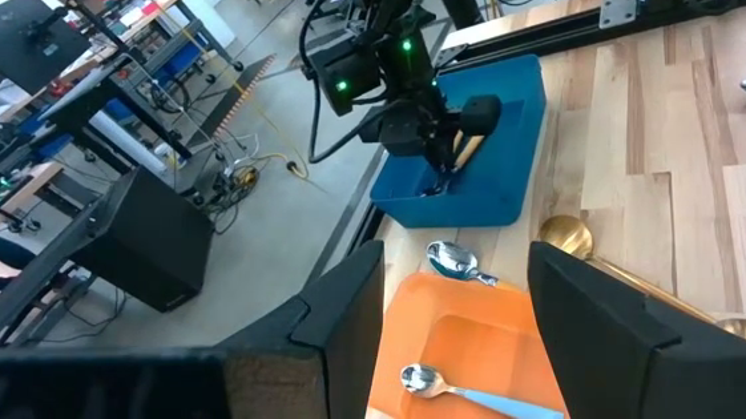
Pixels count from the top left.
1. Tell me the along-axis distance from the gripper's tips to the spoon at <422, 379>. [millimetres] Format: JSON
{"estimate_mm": 215}
